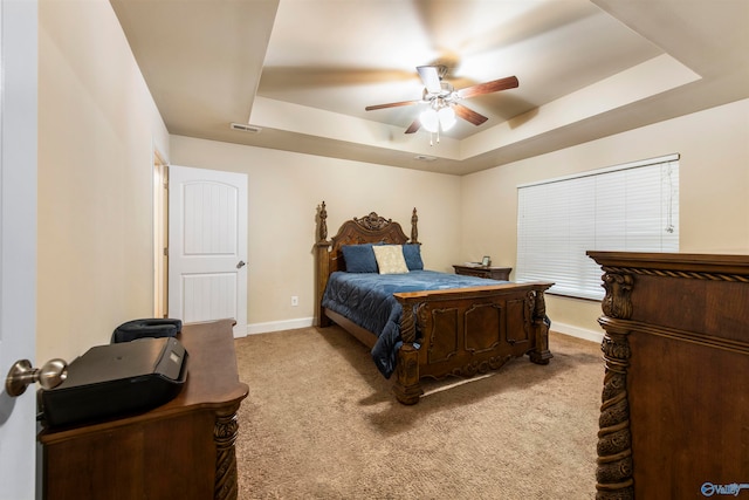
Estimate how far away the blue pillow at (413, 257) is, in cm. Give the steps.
Edges: (410, 243), (415, 270)
True size ≈ 39.1 cm
Apparent size = √((415 - 410)² + (270 - 243)²) = 27 px
Focal length ≈ 310 px
Distance = focal length · true size / apparent size = 310 · 39.1 / 27 = 448.9 cm
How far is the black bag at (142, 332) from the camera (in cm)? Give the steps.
Edges: (112, 332), (182, 325)
True size ≈ 33.3 cm
Apparent size = √((182 - 112)² + (332 - 325)²) = 70 px
Distance = focal length · true size / apparent size = 310 · 33.3 / 70 = 147.5 cm
